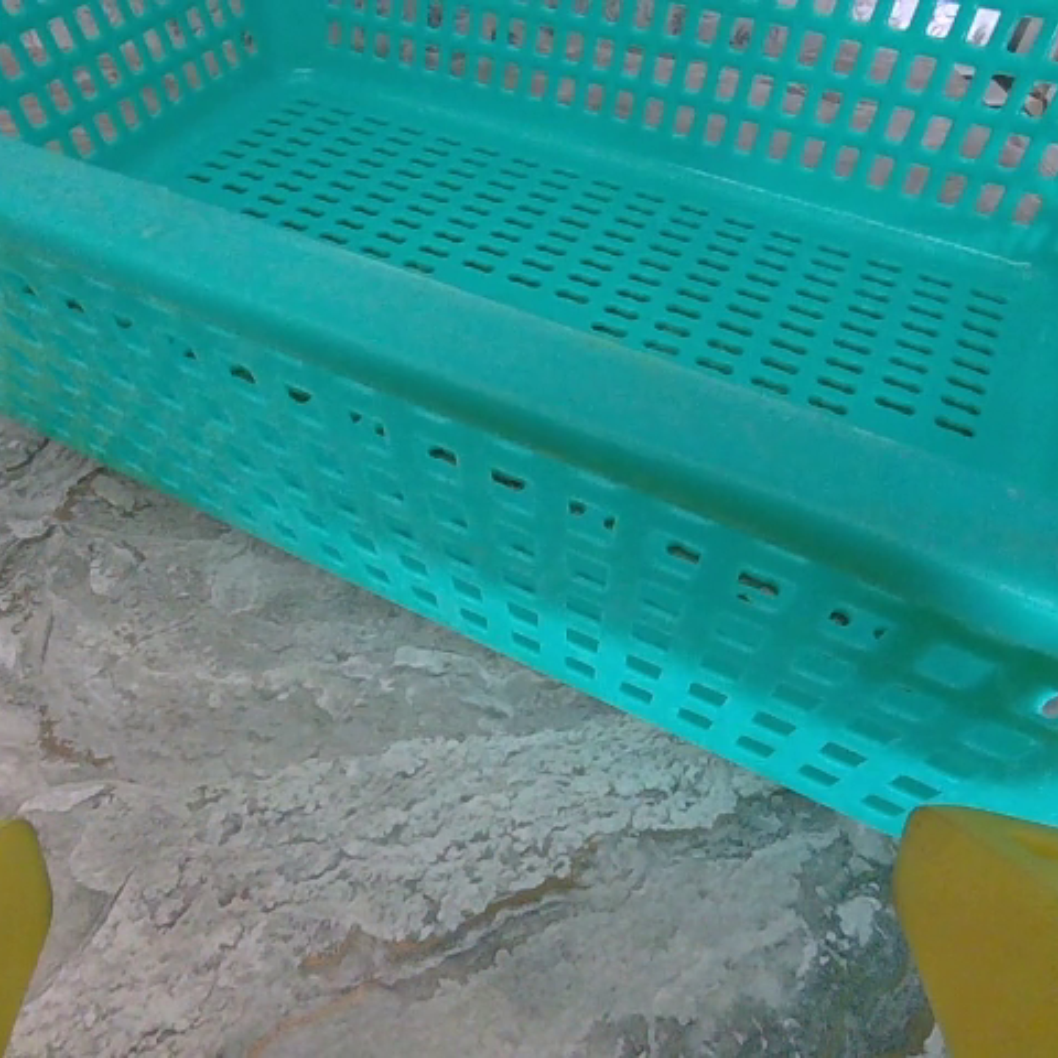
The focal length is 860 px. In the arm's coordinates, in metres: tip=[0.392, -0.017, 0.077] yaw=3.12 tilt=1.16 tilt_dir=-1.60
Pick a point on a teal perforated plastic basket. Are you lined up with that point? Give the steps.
Teal perforated plastic basket: pixel (527, 375)
Spot straight below the gripper: (469, 993)
Error right in the image ~ 0.004 m
Error up in the image ~ 0.024 m
Image right, in the arm's axes = (cos(yaw), sin(yaw)) = (cos(3.12), sin(3.12)) = (-1.000, 0.022)
Image up, in the arm's axes = (-sin(yaw), cos(yaw)) = (-0.022, -1.000)
Move = error right * image right + error up * image up = 0.004 * (-1.000, 0.022) + 0.024 * (-0.022, -1.000) = (-0.005, -0.024) m
Goal = tip + move = (0.392, -0.017) + (-0.005, -0.024) = (0.387, -0.041) m
Length of the move = sqrt((-0.005)**2 + (-0.024)**2) = 0.025 m
Lined up (within 0.02 m)? 0.025 >= 0.02, so no
